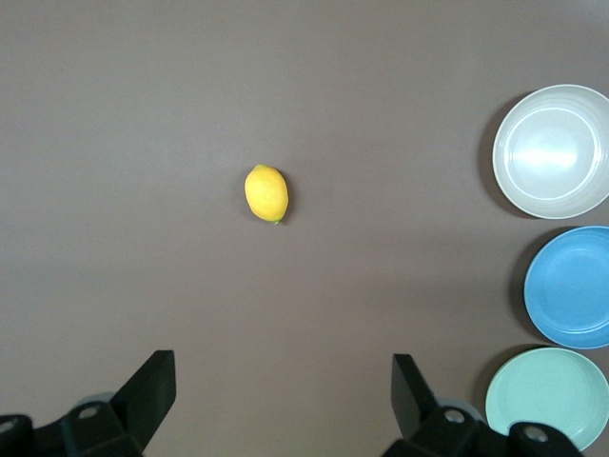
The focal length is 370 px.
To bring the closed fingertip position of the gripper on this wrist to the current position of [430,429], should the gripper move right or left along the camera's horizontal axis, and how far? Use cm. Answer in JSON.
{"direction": "right", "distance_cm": 4.4}

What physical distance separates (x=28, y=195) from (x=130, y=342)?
300mm

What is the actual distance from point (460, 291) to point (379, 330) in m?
0.147

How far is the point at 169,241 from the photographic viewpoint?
0.612 m

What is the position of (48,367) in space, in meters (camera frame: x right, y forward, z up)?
(-0.460, 0.648, -0.238)

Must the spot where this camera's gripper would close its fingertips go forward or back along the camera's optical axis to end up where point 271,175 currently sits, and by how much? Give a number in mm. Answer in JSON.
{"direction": "forward", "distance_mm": 384}

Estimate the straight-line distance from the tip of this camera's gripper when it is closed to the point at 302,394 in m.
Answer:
0.519

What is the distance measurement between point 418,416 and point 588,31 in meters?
0.680

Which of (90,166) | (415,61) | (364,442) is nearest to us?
(415,61)

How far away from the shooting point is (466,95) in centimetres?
56.6

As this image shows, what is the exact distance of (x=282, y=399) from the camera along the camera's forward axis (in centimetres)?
63.8

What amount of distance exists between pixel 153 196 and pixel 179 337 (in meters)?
0.243

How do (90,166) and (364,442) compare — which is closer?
(90,166)

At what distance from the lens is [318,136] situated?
0.582 meters

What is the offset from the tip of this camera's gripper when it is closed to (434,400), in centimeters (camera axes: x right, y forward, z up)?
(5.1, -4.7, 0.9)

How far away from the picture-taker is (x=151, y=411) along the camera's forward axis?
0.421ft

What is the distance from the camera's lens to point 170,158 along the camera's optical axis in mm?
595

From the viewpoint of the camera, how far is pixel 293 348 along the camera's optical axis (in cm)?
62.6

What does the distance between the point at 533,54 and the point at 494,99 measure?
3.35 inches

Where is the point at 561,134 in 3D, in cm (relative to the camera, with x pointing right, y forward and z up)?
(39.0, 56.0, 15.0)

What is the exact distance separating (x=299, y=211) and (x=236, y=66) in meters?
0.248

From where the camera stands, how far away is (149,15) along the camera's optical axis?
56.9 centimetres

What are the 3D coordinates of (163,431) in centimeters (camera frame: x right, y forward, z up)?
(-25.8, 65.5, -35.7)

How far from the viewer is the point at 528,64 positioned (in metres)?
0.557

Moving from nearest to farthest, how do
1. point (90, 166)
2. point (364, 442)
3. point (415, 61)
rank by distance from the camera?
1. point (415, 61)
2. point (90, 166)
3. point (364, 442)

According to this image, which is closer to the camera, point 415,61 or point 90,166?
point 415,61
